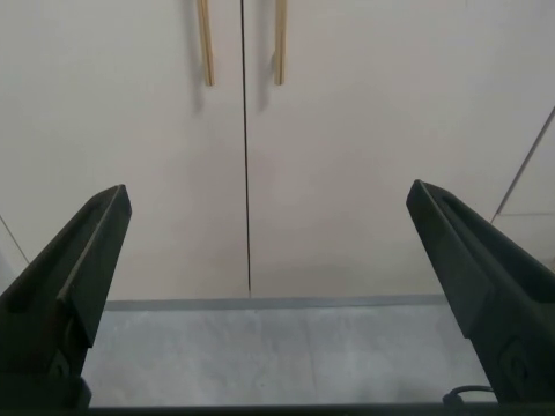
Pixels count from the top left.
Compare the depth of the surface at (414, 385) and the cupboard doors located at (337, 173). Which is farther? surface at (414, 385)
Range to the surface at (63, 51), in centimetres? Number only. 37.2
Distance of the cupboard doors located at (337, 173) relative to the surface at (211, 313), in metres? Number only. 0.440
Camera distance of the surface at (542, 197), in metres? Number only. 0.587
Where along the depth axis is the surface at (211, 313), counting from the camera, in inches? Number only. 30.8
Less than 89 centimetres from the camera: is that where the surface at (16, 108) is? Yes.
